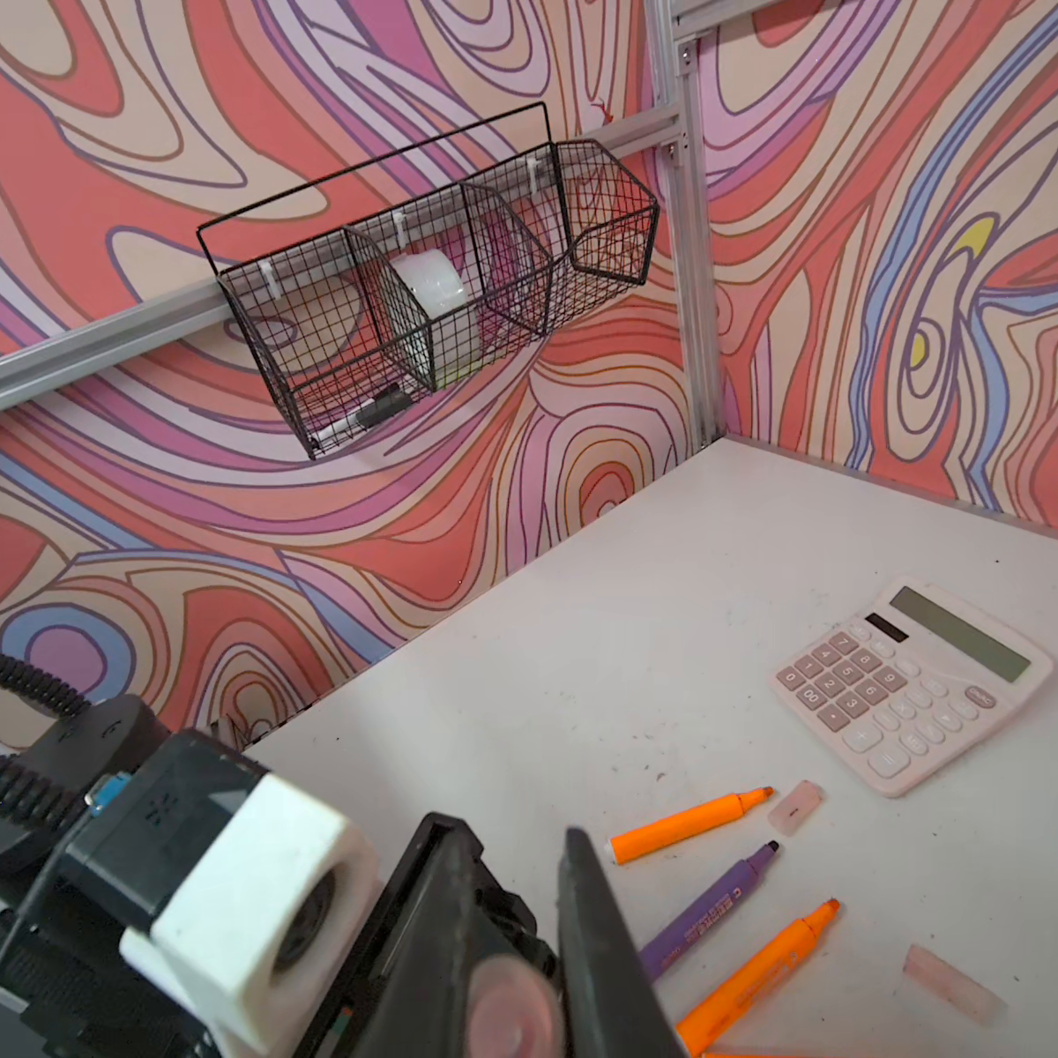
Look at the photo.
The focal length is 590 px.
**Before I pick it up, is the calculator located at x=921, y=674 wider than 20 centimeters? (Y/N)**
N

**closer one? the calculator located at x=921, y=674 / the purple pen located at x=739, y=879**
the purple pen

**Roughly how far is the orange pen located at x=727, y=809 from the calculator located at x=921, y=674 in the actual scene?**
17.4 centimeters

